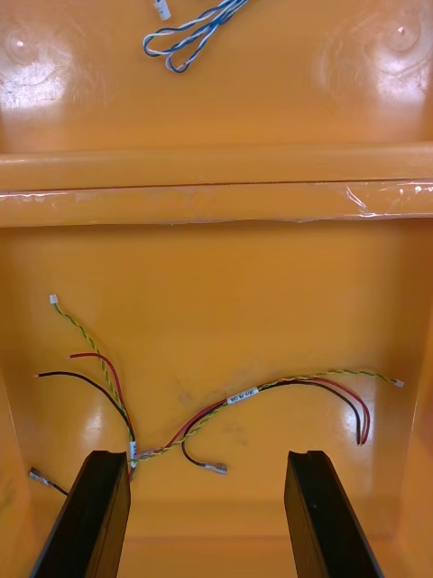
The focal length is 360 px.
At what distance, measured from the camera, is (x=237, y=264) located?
229 millimetres

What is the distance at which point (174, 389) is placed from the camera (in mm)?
256

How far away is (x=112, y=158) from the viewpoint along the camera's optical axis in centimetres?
15.1

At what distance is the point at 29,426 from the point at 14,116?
214mm

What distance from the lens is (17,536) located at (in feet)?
0.906

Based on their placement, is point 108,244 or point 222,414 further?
point 222,414

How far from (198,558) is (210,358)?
17.6 cm

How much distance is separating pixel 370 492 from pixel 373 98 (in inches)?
11.29

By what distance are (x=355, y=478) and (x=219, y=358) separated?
0.152 metres

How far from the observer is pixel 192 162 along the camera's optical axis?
0.151 meters

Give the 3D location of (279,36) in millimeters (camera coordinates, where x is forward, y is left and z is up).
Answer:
(192, -38, 137)

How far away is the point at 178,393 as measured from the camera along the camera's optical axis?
0.843 feet

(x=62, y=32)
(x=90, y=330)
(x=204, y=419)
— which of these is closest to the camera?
(x=62, y=32)

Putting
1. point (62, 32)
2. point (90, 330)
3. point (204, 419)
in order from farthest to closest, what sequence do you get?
point (204, 419)
point (90, 330)
point (62, 32)

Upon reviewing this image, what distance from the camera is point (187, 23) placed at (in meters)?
0.190

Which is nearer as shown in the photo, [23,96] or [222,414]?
[23,96]

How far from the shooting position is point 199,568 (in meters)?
0.280

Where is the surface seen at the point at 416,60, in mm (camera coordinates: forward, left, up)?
(195, -115, 126)

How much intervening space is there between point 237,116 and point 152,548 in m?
0.336

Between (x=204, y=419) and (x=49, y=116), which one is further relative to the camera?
(x=204, y=419)

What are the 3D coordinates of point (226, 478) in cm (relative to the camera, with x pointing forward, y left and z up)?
(27.9, -1.4, -14.9)

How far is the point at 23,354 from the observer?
249mm

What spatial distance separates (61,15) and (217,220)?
0.480 feet
